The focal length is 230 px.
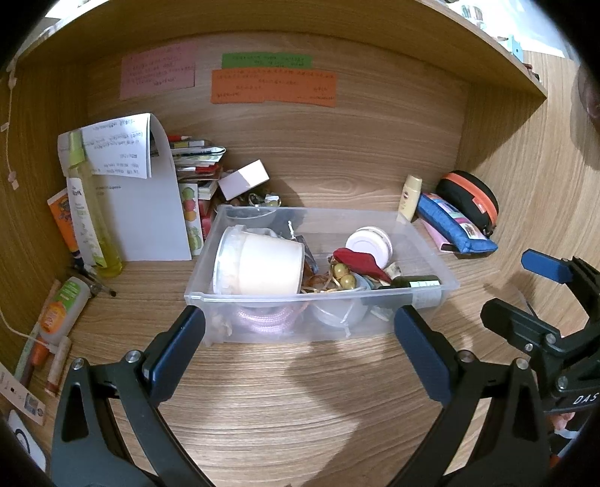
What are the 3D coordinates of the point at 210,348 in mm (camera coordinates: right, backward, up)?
(-89, -200, -106)

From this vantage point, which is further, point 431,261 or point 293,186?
point 293,186

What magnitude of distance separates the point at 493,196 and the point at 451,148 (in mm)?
164

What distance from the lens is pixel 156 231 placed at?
0.912ft

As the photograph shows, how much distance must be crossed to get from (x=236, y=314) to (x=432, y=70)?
1.735ft

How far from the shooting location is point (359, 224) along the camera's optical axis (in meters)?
0.322

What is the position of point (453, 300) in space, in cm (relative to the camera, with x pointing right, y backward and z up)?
(22.0, -26.9, -8.3)

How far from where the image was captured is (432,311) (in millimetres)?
217

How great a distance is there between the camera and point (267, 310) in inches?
6.98

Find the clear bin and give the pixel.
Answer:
[412, 232]

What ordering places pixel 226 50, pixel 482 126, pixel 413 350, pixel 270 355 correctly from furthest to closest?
pixel 482 126 → pixel 226 50 → pixel 270 355 → pixel 413 350

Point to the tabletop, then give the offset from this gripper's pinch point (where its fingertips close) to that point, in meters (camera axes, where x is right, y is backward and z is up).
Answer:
(300, 393), offset (0.000, -0.040, -0.097)

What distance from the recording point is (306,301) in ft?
0.571

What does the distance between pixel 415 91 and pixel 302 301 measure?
436 mm

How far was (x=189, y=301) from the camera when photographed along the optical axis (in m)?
0.159

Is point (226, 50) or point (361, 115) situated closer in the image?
point (226, 50)

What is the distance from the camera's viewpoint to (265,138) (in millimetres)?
358

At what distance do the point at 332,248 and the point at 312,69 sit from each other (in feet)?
0.982

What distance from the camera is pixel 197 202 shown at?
287mm
